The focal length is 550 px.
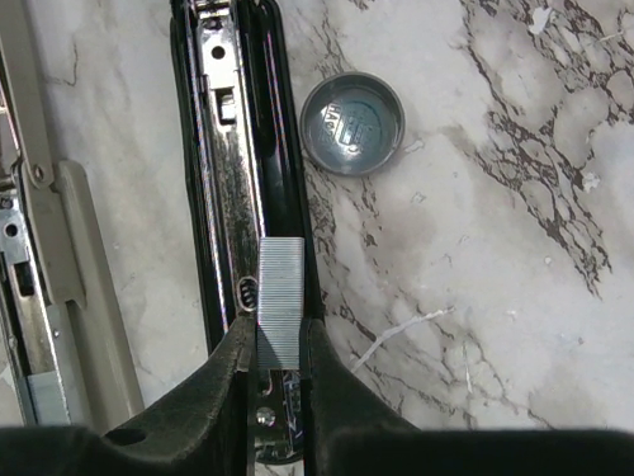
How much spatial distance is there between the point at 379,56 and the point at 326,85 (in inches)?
1.03

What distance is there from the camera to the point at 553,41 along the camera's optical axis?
18.4 centimetres

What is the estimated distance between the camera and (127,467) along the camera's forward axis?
4.2cm

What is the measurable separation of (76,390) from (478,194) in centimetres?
14.6

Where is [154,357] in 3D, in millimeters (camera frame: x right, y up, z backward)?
(-59, -43, -195)

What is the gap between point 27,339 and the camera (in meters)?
0.169

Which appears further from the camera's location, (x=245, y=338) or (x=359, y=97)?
(x=359, y=97)

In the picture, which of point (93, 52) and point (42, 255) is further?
point (93, 52)

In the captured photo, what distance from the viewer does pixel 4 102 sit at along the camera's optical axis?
16.8 cm

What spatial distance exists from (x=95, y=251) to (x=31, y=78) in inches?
2.37

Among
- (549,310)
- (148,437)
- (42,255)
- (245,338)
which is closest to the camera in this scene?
(148,437)

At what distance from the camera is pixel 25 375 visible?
170mm

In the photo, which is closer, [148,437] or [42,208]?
[148,437]

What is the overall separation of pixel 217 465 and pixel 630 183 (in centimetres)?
17.0

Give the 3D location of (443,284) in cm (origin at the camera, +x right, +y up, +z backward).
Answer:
(4.3, -1.6, -18.9)

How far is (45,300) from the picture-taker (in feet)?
0.555

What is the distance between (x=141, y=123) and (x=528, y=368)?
0.518 ft

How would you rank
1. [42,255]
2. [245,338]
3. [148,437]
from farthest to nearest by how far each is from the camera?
[42,255] → [245,338] → [148,437]

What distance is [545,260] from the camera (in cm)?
18.7

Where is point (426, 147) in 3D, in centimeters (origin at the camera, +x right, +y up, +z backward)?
(3.7, 3.0, -18.7)

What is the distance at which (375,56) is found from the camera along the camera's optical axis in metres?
0.186

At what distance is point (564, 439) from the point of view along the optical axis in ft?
0.109

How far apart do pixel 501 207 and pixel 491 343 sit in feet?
0.152
